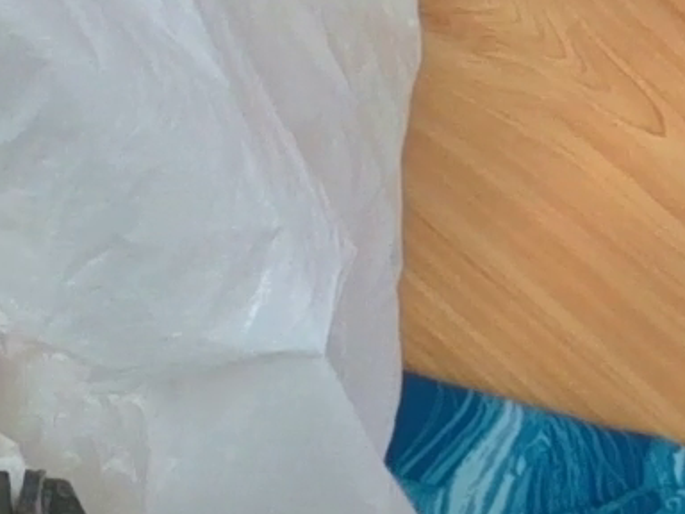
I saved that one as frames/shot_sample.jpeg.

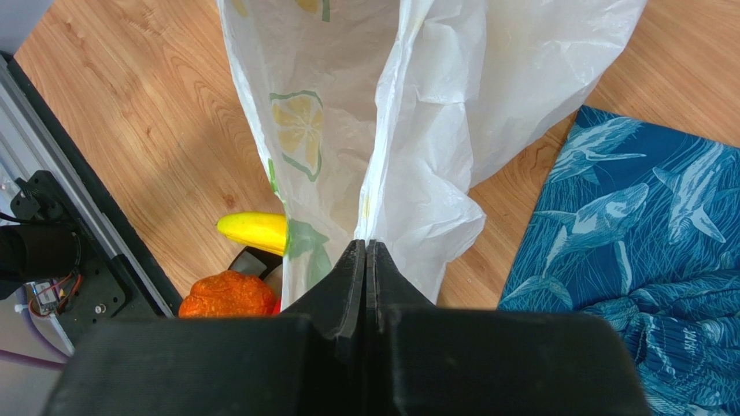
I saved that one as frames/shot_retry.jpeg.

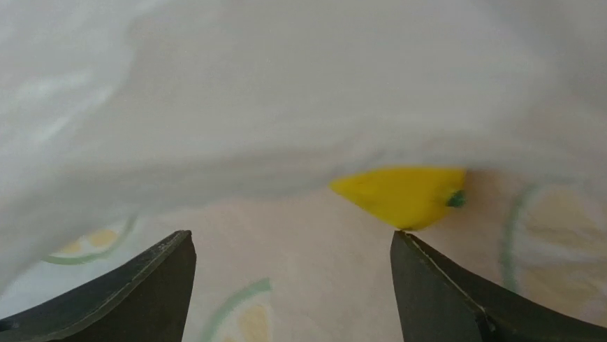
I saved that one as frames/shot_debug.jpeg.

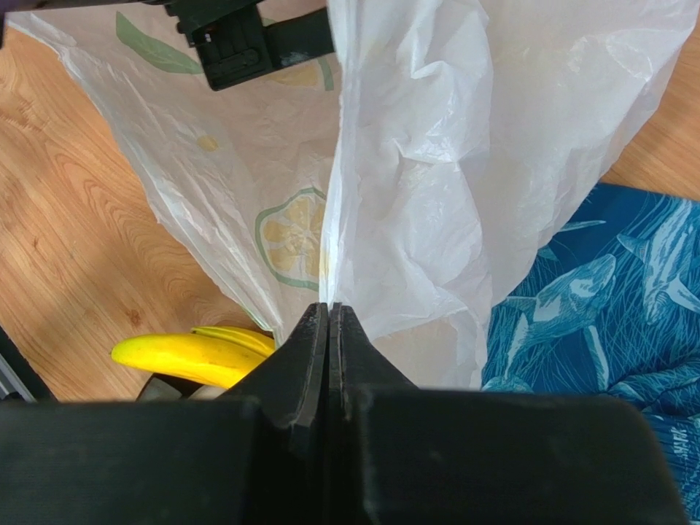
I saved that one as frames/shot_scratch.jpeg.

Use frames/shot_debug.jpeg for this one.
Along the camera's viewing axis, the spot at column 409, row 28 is 17 centimetres out.
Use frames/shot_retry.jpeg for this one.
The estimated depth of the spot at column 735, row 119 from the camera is 28 centimetres.
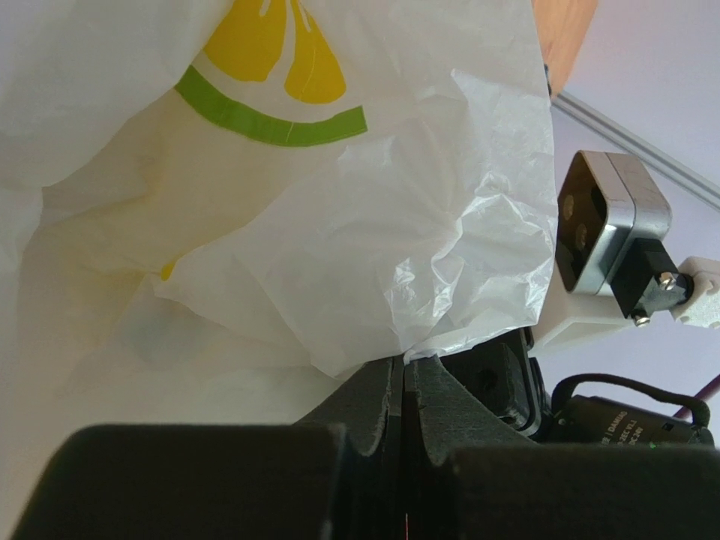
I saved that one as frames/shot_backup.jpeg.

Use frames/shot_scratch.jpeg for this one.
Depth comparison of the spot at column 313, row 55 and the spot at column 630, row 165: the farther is the spot at column 630, row 165.
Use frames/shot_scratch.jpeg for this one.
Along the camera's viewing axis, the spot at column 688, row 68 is 31 centimetres out.
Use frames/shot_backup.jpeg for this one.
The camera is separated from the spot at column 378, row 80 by 14 centimetres.
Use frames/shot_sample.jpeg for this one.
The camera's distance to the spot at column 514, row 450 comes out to 36 centimetres.
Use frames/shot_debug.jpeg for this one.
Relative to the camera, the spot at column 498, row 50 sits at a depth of 14 centimetres.
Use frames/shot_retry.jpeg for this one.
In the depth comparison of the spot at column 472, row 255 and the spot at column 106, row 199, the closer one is the spot at column 472, row 255.
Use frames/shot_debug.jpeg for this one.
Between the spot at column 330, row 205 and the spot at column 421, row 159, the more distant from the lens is the spot at column 330, row 205.
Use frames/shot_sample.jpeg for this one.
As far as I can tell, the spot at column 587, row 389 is 37 centimetres from the camera.
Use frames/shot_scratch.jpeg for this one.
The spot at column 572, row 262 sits 32 centimetres from the camera.
